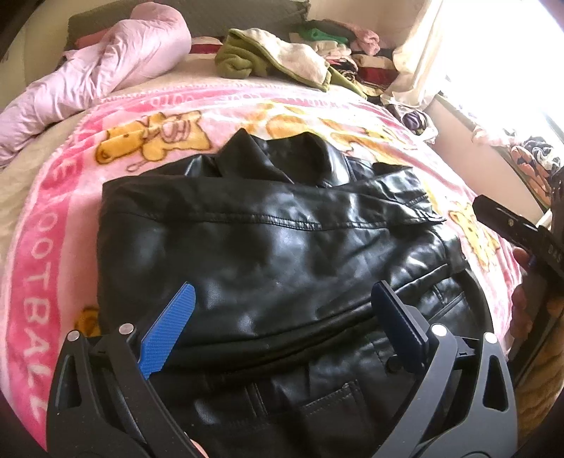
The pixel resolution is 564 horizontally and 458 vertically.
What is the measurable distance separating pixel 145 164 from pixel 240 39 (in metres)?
0.742

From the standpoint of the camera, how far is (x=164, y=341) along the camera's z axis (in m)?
0.073

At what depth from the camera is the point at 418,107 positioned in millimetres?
1423

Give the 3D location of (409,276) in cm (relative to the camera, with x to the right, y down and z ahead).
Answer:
(12.4, 5.1, 18.1)

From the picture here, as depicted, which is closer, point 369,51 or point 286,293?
point 286,293

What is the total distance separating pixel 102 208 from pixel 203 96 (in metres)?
0.415

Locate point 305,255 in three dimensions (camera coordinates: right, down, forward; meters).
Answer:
(0.021, 0.028, 0.190)

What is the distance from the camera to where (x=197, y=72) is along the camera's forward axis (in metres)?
0.698

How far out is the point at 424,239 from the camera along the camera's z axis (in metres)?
0.218

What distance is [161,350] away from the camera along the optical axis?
0.069 metres

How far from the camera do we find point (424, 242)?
0.699 ft

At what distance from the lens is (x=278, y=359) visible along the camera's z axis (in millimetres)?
128

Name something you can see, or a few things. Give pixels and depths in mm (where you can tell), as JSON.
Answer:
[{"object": "black leather jacket", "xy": [268, 247], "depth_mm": 180}, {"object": "pink cartoon blanket", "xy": [49, 218]}]

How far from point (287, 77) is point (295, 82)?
0.044 meters

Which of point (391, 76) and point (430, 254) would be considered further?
point (391, 76)

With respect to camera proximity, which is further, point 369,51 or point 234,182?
point 369,51

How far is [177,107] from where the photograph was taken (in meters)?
0.380

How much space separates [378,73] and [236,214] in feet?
6.319
